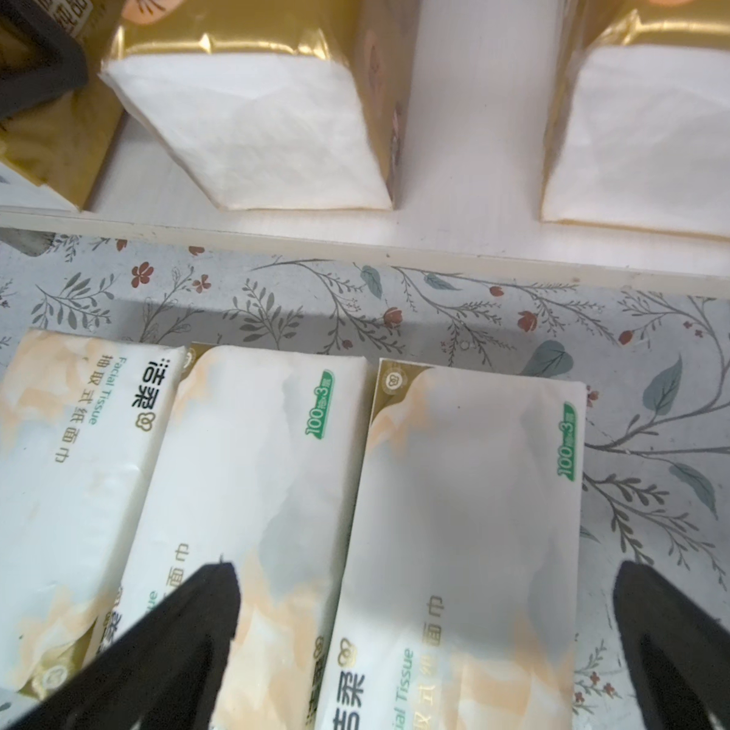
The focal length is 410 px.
Question: what correction lines the end effector up with the white tissue pack at (452, 647)? horizontal and vertical
Answer: The move is 0.3 inches to the right and 2.2 inches down.

Question: Tell me how much farther the gripper must advance to line up with the white tissue pack at (452, 647).
Answer: The white tissue pack at (452, 647) is 0.8 inches ahead.

